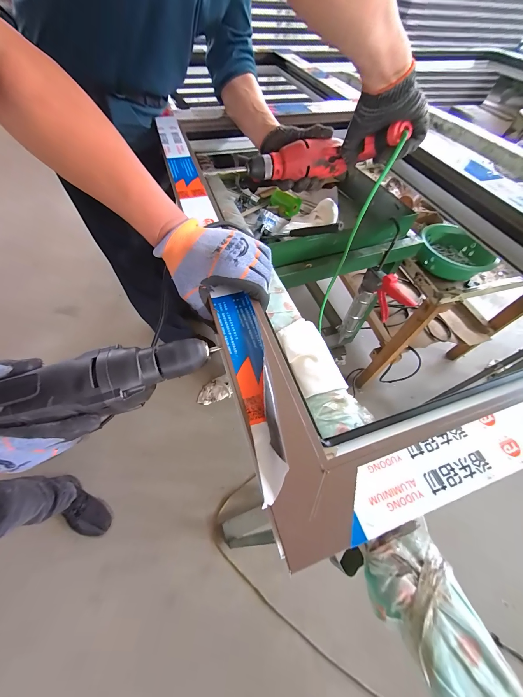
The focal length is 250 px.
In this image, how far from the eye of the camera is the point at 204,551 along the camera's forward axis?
0.858 meters

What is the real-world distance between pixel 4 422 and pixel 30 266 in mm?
2549

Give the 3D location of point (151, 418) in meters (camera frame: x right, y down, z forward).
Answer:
(-0.478, 0.304, 1.086)

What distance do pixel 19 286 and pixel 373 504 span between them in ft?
9.104

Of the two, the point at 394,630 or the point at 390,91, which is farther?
the point at 394,630

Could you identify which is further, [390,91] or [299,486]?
[390,91]

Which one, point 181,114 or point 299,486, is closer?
point 299,486

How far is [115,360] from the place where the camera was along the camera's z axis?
24.5 cm

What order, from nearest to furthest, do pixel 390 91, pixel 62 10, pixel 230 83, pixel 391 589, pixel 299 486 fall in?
pixel 299 486, pixel 391 589, pixel 390 91, pixel 62 10, pixel 230 83

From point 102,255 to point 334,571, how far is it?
100.39 inches

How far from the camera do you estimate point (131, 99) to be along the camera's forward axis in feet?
1.715

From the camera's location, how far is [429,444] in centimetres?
21.3

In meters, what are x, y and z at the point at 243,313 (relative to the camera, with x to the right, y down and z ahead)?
(-0.021, -0.039, 0.281)

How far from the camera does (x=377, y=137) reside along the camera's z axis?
43.6cm

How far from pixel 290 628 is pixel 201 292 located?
1058 mm

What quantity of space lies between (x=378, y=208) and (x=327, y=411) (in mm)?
723

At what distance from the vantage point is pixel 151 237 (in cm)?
29.5

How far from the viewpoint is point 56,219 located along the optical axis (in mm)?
2010

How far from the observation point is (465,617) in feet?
0.661

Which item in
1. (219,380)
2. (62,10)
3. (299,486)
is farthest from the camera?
(219,380)

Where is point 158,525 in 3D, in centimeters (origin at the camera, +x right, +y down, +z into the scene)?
(-36.7, 63.1, 89.4)

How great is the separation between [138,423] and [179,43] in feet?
3.722

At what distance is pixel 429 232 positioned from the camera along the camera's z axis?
2.737 ft
